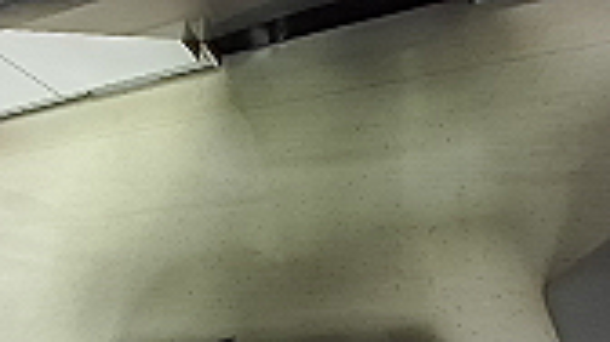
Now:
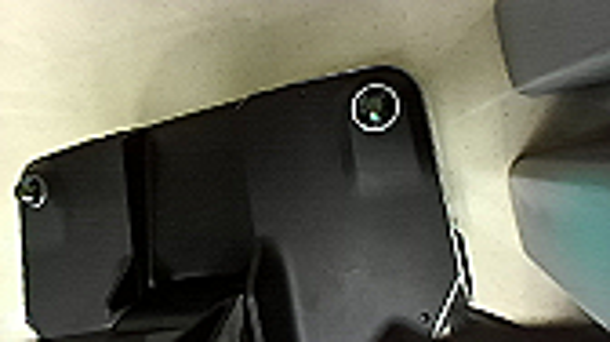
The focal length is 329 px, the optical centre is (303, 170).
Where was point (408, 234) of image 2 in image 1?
out of view
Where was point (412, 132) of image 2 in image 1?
out of view
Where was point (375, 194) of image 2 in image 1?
out of view
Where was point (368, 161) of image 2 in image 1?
out of view
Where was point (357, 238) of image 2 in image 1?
out of view
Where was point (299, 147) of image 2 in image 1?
out of view
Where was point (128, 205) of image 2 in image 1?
out of view
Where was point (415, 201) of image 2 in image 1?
out of view
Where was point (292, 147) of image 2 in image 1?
out of view
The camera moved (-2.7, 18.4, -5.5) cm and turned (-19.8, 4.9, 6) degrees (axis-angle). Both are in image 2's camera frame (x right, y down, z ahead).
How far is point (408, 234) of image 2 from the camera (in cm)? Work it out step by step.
Match in image 1: out of view, so can't triangulate
Depth by eye ≈ 36.3 cm
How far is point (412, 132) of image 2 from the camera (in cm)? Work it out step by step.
Match in image 1: out of view, so can't triangulate
Depth by eye ≈ 36.1 cm
